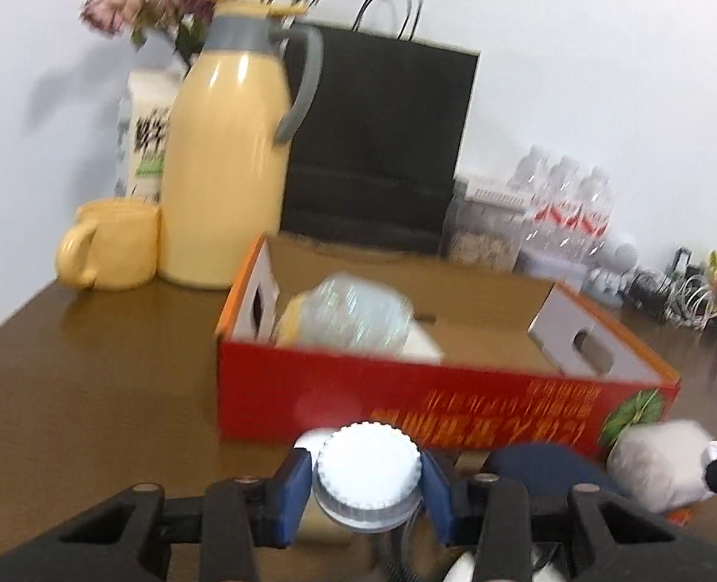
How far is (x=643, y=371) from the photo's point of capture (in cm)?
32.4

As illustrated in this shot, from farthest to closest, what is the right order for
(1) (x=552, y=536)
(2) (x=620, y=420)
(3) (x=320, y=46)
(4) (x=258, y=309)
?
(3) (x=320, y=46) → (4) (x=258, y=309) → (2) (x=620, y=420) → (1) (x=552, y=536)

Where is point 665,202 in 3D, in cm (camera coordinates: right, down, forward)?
(60.0, -19.3, 75.8)

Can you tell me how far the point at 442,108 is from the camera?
0.572 meters

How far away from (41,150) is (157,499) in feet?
2.595

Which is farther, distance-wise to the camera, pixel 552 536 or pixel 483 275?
pixel 483 275

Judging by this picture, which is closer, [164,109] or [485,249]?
[164,109]

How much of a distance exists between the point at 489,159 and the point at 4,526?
2.479 ft

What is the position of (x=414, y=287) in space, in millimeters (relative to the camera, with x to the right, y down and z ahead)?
(58, -4, 474)

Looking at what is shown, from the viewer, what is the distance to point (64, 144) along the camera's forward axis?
0.631 metres

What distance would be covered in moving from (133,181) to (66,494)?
41.1cm

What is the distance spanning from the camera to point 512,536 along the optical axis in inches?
2.82

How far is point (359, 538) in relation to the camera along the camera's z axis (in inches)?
8.09

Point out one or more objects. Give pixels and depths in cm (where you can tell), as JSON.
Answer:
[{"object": "red cardboard box", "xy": [433, 409], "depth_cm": 25.9}, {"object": "white ribbed lid", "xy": [368, 474], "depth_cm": 12.7}, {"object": "clear plastic bag", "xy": [352, 316]}, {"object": "yellow thermos", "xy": [226, 168], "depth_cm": 43.8}]

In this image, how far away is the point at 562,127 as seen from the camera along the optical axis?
0.700m

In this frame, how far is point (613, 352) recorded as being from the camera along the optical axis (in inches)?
14.47

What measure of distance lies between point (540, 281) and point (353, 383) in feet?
1.048

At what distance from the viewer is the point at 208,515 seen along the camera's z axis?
0.079 meters
